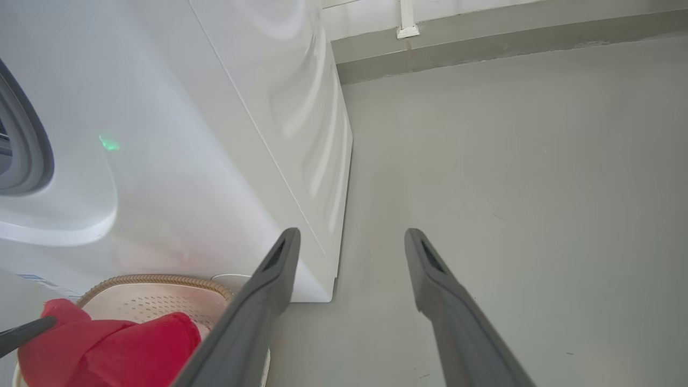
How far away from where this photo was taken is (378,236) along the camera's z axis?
519mm

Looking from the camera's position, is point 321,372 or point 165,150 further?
point 321,372

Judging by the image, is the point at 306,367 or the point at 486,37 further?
the point at 486,37

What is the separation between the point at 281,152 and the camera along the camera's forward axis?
0.280 metres

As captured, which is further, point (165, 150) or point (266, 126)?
point (266, 126)

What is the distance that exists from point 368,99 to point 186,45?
0.788 meters

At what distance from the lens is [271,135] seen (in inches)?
10.23

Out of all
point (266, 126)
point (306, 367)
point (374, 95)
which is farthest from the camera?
point (374, 95)

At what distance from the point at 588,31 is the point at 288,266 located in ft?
3.807

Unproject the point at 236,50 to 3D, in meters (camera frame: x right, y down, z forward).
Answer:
(-0.085, -0.131, 0.210)

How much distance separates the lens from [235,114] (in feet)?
0.675

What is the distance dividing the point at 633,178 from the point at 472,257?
1.159 ft

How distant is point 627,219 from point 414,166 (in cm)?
38.8

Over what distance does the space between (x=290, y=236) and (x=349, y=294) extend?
1.226 ft

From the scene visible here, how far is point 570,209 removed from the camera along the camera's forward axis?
1.523ft

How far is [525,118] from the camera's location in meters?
0.645

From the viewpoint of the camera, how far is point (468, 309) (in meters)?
0.070

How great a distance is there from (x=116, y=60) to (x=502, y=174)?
61.6 centimetres

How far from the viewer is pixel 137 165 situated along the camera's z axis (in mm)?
207

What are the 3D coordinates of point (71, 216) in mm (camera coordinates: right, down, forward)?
(-328, 3, 310)

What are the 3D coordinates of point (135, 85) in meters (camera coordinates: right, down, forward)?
(-0.123, -0.077, 0.154)

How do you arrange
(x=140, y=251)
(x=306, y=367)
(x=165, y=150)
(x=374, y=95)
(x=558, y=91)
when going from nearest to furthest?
(x=165, y=150), (x=140, y=251), (x=306, y=367), (x=558, y=91), (x=374, y=95)

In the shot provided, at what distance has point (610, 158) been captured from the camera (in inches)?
20.17
